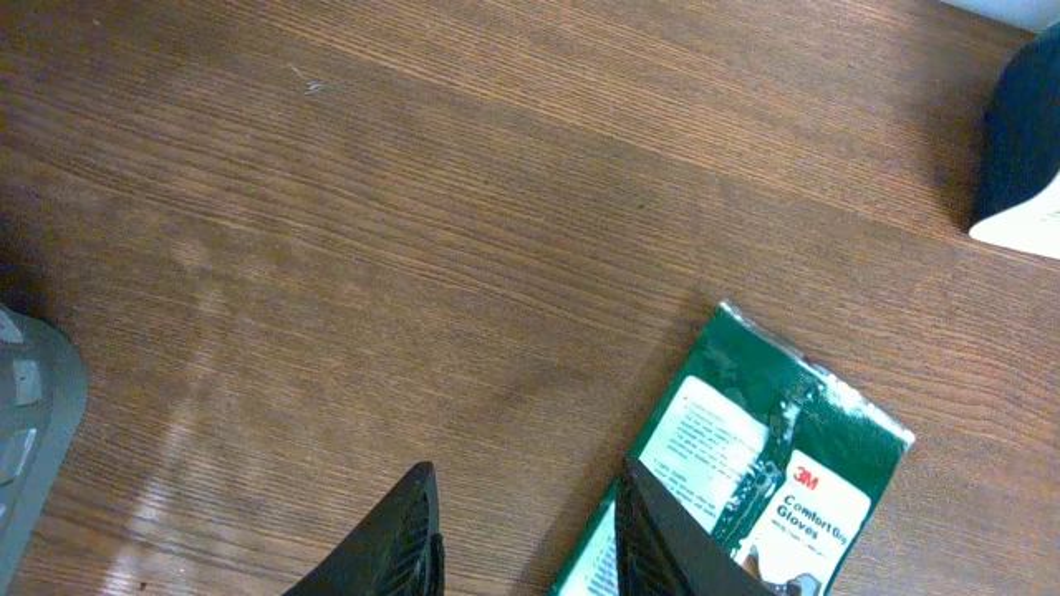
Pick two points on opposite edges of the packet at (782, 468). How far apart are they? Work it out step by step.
Actual span: about 12.7 cm
Edges: (667, 389), (863, 525)
Span in the image = sqrt((863 - 667)^2 + (525 - 389)^2) = 239 px
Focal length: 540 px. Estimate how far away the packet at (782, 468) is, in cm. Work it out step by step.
Depth = focal length * actual span / span in the image = 540 * 12.7 / 239 = 28.7 cm
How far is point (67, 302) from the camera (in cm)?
26.6
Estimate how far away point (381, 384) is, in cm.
27.8
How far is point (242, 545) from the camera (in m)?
0.264
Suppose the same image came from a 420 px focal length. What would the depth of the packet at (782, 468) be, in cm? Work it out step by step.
Depth = focal length * actual span / span in the image = 420 * 12.7 / 239 = 22.3 cm
